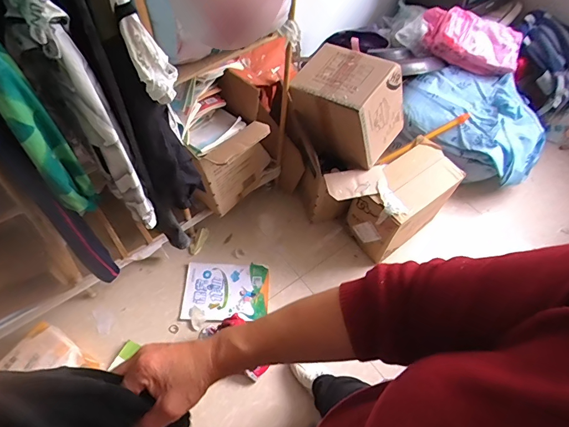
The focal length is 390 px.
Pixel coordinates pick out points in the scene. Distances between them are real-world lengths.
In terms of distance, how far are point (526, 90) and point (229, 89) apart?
1936mm

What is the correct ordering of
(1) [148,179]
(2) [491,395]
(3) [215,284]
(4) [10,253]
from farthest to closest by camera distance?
(3) [215,284] > (4) [10,253] > (1) [148,179] > (2) [491,395]

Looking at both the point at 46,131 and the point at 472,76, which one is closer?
the point at 46,131

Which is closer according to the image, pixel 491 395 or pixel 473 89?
pixel 491 395

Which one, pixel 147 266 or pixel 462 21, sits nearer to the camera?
pixel 147 266

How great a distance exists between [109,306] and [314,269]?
2.510 feet

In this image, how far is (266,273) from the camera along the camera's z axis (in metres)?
1.49

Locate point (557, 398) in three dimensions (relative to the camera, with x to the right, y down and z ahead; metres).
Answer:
(0.129, 0.087, 0.183)

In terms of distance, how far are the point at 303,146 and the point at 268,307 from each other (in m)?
0.61

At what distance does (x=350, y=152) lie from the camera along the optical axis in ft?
4.42

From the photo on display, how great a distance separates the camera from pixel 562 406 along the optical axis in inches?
7.06

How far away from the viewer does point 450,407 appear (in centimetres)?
22.4

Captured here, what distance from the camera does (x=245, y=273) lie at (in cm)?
148.3

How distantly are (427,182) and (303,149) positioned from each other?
0.53m

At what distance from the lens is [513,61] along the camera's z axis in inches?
89.10

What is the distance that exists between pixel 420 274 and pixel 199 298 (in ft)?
3.88

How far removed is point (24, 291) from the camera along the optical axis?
1.28 m

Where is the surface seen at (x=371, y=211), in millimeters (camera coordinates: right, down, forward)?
(309, -9, 1384)

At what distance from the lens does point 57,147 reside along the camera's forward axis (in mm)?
733

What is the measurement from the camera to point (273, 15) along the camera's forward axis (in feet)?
3.35

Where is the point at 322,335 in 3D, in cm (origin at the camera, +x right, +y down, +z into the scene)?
(3.8, 12.0, 38.4)

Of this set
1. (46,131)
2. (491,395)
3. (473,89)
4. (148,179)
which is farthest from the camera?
(473,89)

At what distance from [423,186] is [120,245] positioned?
1.18m
